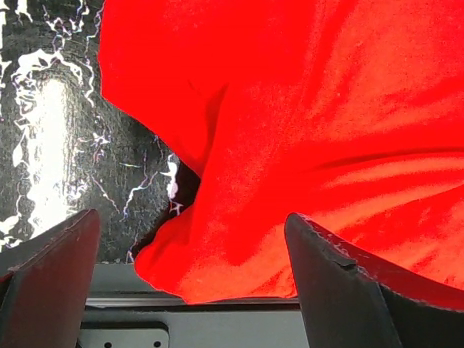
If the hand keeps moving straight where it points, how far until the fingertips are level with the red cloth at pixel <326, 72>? about 17.5 cm
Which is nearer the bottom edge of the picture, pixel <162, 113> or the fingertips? the fingertips
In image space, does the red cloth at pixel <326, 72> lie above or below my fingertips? above
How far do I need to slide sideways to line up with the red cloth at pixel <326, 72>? 10.1 cm right
